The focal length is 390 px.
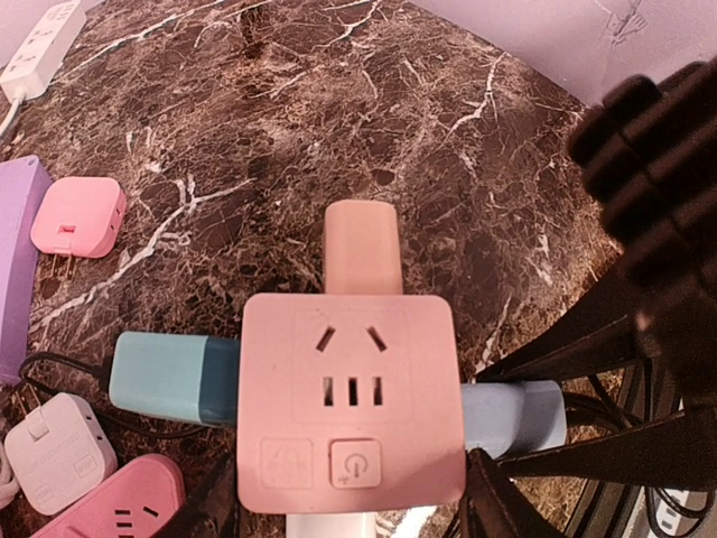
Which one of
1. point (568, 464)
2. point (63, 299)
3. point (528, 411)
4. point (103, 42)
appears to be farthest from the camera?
point (103, 42)

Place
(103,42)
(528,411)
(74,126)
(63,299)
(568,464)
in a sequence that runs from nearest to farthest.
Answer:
(568,464), (528,411), (63,299), (74,126), (103,42)

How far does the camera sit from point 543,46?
1.359 feet

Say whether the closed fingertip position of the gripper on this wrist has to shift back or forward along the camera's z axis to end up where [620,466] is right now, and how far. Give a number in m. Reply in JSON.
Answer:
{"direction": "back", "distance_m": 0.020}

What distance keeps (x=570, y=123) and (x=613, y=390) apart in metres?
0.28

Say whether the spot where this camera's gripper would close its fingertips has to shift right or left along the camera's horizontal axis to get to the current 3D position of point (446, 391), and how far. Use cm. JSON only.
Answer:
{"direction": "right", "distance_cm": 2.3}

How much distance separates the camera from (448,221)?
0.875 ft

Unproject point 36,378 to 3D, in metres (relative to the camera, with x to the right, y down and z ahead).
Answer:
(-0.193, 0.067, 0.177)

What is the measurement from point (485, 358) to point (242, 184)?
0.649 feet

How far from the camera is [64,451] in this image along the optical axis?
14.9 cm

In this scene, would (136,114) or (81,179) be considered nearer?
(81,179)

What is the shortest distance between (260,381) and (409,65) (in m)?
0.35

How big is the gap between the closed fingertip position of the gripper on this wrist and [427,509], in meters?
0.13

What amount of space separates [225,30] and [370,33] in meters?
0.15

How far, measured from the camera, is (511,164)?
304 mm

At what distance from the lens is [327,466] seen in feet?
0.28

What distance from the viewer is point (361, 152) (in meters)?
0.28

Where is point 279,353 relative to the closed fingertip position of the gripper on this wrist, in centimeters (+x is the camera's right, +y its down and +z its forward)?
(-2.0, -3.2, 0.5)

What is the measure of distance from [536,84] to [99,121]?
1.484 feet

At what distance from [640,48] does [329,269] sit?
0.52 m

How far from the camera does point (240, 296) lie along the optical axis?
0.22 meters

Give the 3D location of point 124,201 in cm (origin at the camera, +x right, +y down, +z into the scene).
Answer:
(-15.3, -4.7, 23.1)

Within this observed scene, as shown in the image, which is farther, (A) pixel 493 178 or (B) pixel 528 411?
(A) pixel 493 178

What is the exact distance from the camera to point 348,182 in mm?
268

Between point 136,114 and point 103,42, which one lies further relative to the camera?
point 103,42

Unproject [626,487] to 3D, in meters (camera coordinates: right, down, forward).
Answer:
(0.202, 0.157, 0.197)

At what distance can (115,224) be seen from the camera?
0.22 meters
